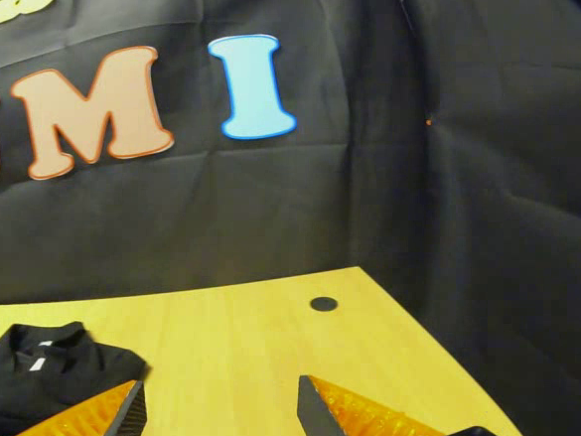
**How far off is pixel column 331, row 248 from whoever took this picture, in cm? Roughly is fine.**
~84 cm

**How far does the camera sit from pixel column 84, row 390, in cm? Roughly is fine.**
~33 cm

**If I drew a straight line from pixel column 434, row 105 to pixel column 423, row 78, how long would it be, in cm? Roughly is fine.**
~10 cm

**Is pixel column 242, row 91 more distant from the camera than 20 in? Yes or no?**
yes

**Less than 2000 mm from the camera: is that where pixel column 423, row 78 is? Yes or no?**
yes

